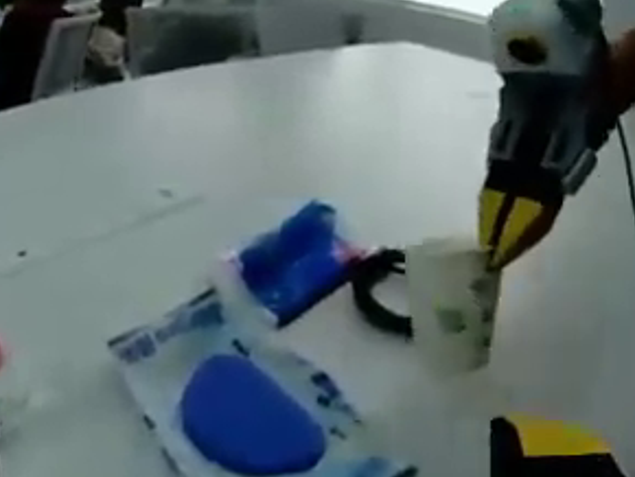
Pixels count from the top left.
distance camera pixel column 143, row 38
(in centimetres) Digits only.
147.6
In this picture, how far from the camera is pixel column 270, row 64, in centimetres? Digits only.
117.0
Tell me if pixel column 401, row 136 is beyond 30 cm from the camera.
yes
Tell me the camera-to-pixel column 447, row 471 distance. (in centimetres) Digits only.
28.2
